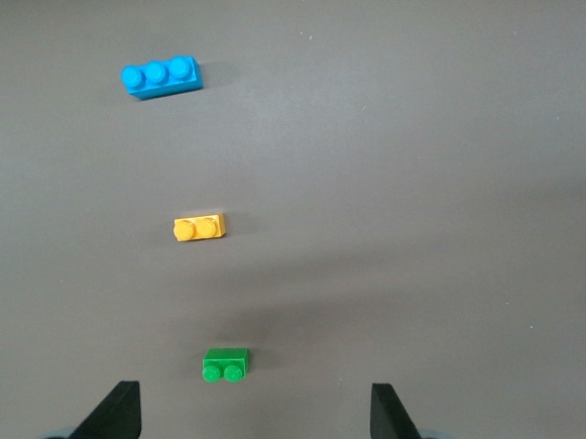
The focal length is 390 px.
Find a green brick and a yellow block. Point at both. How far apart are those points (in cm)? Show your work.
Green brick: at (226, 365), depth ≈ 57.5 cm
Yellow block: at (200, 227), depth ≈ 53.7 cm
Offset across the image ≈ 20.4 cm
Depth offset = 57.5 - 53.7 = 3.8 cm
Distance = √(offset across the image² + depth offset²) = √(20.4² + 3.8²) = 20.8 cm
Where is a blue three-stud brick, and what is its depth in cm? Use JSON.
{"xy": [160, 77], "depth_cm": 50.2}
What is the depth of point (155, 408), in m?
0.634
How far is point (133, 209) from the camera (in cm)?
57.7
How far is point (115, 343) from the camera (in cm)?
61.6
